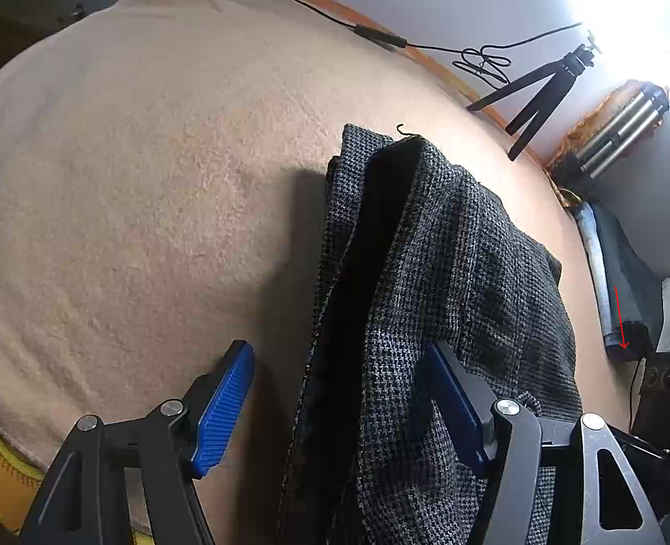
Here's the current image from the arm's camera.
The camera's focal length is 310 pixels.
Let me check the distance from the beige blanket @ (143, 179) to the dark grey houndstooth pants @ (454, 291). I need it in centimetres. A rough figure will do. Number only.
14

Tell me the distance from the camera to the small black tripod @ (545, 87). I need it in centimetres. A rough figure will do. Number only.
28

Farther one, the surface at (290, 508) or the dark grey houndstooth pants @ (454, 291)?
dark grey houndstooth pants @ (454, 291)

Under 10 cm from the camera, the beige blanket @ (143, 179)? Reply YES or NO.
NO

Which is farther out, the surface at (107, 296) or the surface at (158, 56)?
surface at (158, 56)

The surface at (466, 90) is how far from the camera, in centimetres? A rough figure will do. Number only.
35

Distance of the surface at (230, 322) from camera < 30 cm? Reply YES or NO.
YES

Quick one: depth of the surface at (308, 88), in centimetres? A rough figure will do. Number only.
20

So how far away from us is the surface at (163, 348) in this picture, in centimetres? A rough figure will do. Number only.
10

